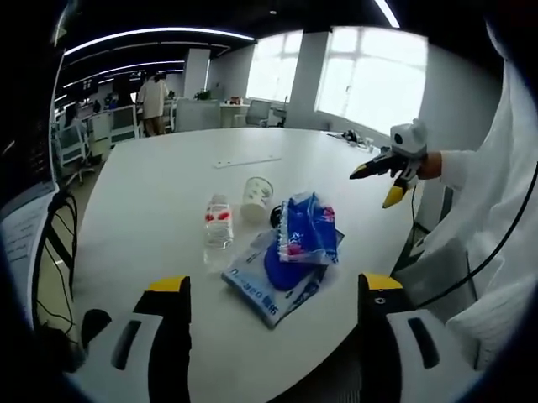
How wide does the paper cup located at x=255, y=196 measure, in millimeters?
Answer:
Something like 59 millimeters.
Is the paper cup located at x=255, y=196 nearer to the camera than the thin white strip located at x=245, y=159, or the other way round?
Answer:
The paper cup, by the look of it.
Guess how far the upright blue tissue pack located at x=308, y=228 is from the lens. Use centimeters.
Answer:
It's roughly 29 centimeters from the lens.
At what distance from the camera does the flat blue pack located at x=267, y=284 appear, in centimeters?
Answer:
24 centimeters, roughly.
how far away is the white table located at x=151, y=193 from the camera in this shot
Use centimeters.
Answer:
Depth: 39 centimeters.
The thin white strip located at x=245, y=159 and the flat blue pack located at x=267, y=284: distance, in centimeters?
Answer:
My estimate is 52 centimeters.
